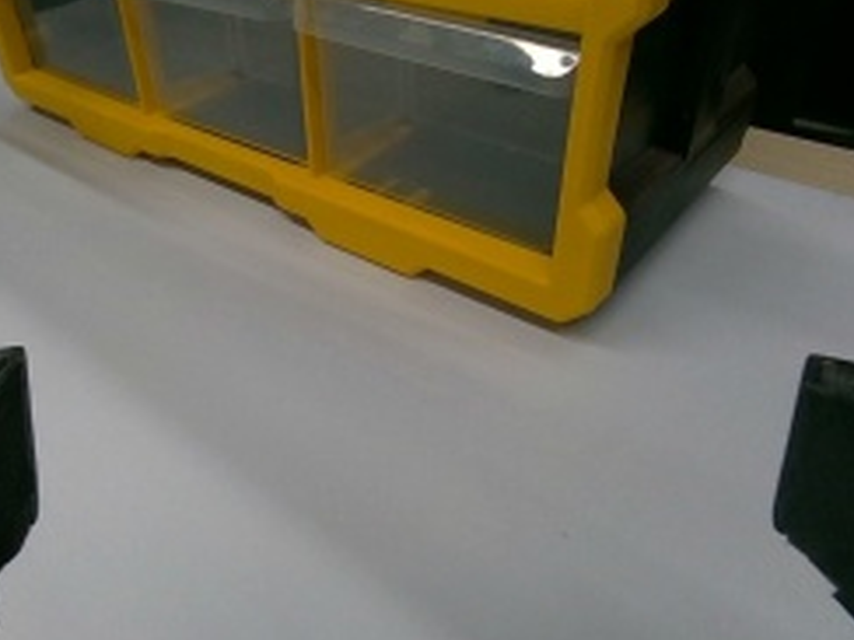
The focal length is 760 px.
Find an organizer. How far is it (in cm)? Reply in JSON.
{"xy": [435, 61], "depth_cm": 25.5}
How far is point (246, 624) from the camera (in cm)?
20.0
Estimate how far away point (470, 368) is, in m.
0.271
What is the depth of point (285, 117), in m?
0.338
